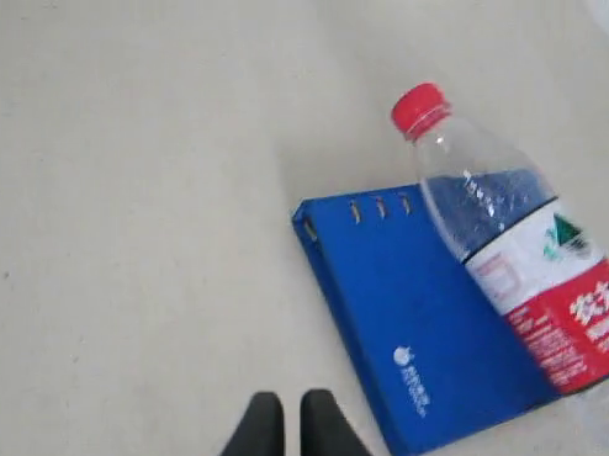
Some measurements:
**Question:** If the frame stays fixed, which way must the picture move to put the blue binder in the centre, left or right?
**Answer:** left

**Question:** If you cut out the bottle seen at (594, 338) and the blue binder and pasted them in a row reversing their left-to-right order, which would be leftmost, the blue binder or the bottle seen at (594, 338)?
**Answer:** the bottle

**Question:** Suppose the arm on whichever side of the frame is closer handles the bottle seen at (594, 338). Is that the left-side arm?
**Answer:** no

